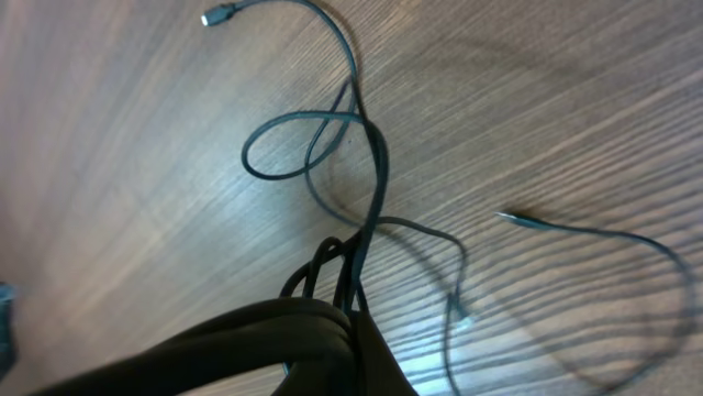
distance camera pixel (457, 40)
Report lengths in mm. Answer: Looks like 226 mm.
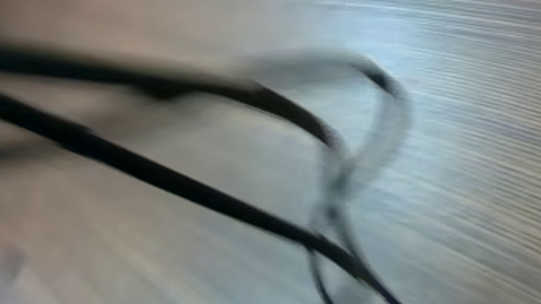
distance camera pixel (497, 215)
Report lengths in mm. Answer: Looks like 254 mm.
